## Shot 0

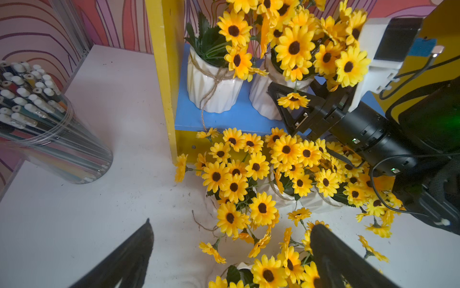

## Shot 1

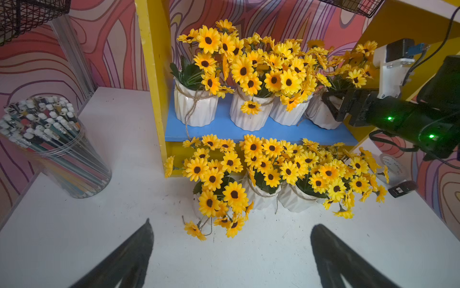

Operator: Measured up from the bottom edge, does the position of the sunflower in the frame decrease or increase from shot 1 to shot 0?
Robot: decrease
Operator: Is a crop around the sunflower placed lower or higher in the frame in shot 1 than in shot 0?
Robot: higher
